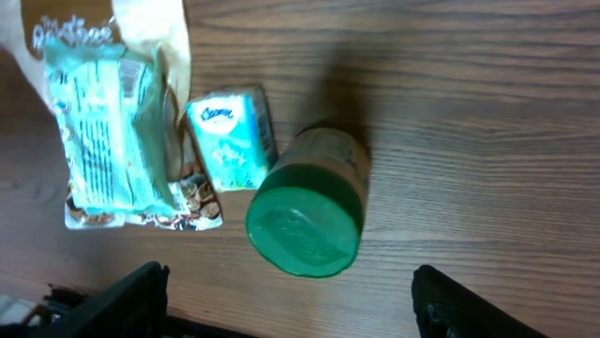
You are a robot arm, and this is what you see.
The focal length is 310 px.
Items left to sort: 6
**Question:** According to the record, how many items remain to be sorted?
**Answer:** There are 6 items left to sort.

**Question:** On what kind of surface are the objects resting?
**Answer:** The objects are resting on a brown surface with a wood-like appearance.

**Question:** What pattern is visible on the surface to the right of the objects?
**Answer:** Streaky wood grain

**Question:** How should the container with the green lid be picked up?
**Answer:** It should be grasped gently but firmly around its sides and kept steady as it is lifted.

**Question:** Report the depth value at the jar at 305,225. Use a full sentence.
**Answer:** Measured from the camera, the jar at 305,225 is 164 mm away.

